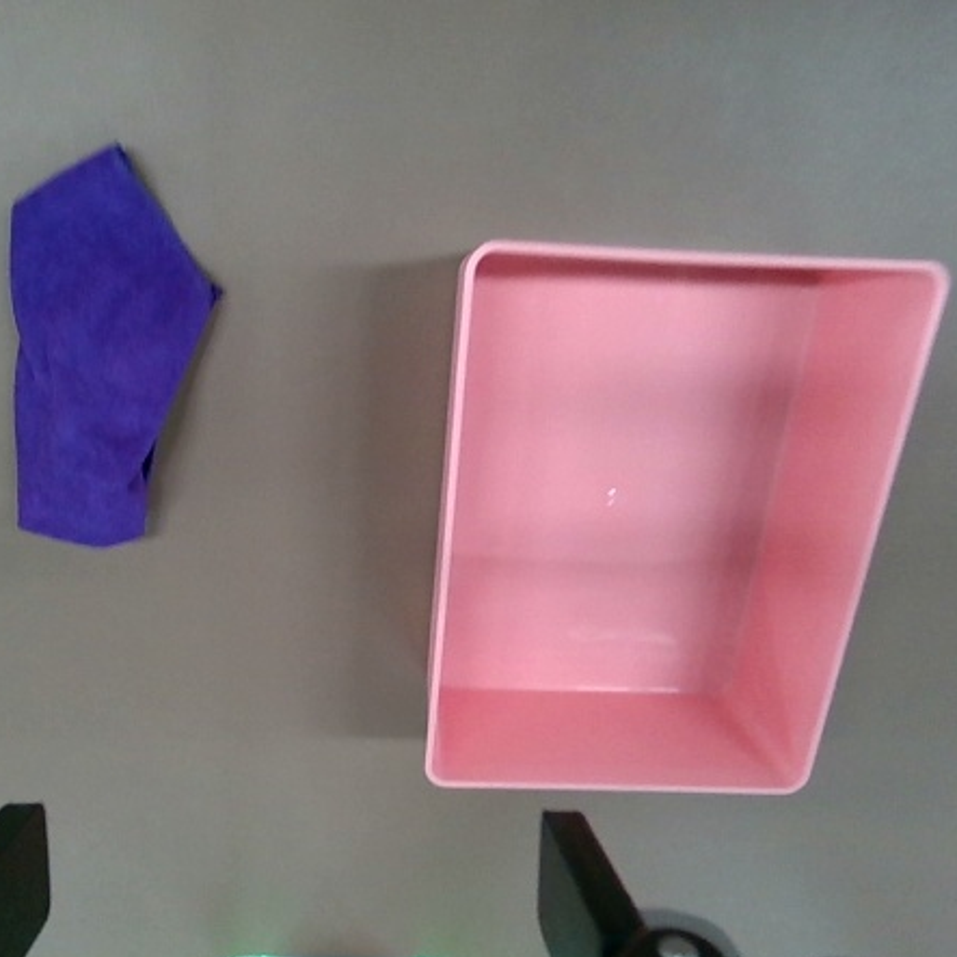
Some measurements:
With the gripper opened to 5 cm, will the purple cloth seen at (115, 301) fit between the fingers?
no
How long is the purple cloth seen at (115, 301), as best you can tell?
Estimated 232 mm.
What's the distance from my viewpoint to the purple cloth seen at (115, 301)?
It's roughly 491 mm from the lens.
